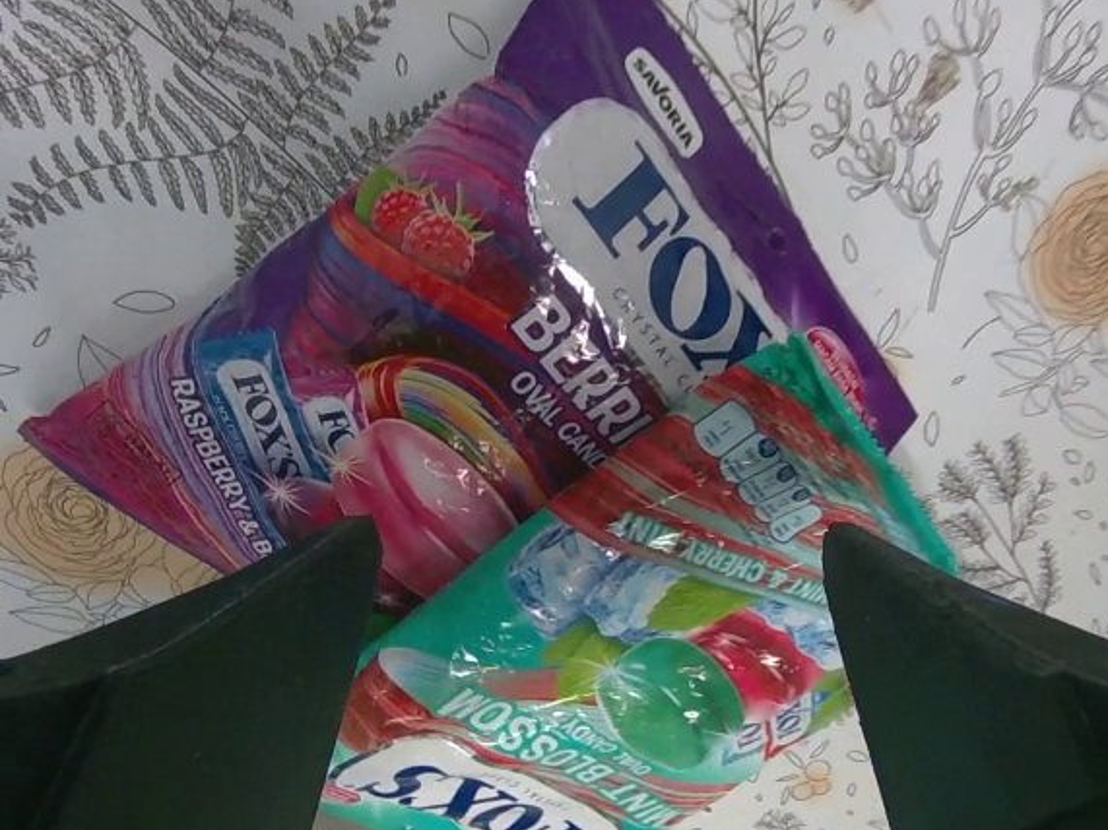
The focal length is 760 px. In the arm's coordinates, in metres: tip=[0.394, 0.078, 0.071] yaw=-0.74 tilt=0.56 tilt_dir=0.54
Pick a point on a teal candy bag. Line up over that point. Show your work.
Teal candy bag: pixel (618, 664)
Going straight down, the gripper lands at: (592, 523)
Offset right in the picture ≈ 0.007 m
Offset up in the picture ≈ -0.039 m
Picture right, in the arm's axes = (cos(yaw), sin(yaw)) = (cos(-0.74), sin(-0.74)) = (0.738, -0.674)
Picture up, in the arm's axes = (-sin(yaw), cos(yaw)) = (0.674, 0.738)
Move = offset right × picture right + offset up × picture up = 0.007 × (0.738, -0.674) + (-0.039) × (0.674, 0.738) = (-0.021, -0.034) m
New position = tip + move = (0.394, 0.078) + (-0.021, -0.034) = (0.373, 0.044) m
Length of the move = √((-0.021)² + (-0.034)²) = 0.040 m
Lined up before the move (within 0.02 m)? 0.040 ≥ 0.02, so no
